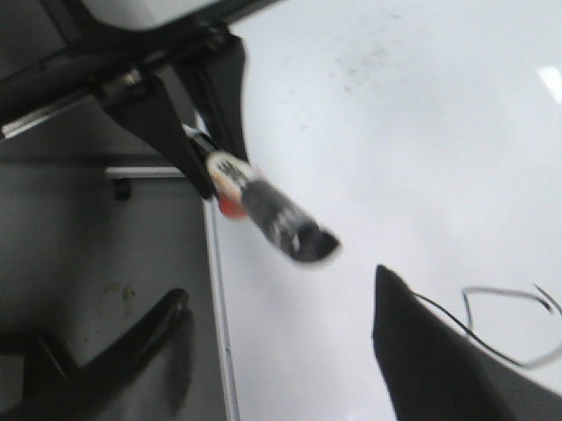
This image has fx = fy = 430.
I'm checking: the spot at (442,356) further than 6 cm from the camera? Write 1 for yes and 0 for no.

1

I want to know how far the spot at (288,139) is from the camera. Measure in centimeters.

approx. 48.0 cm

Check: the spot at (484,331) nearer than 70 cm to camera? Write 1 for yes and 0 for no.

1

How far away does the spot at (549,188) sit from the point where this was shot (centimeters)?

approx. 30.5 cm

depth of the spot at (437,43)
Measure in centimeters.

approx. 38.5 cm

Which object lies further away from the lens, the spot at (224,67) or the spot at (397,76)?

the spot at (397,76)

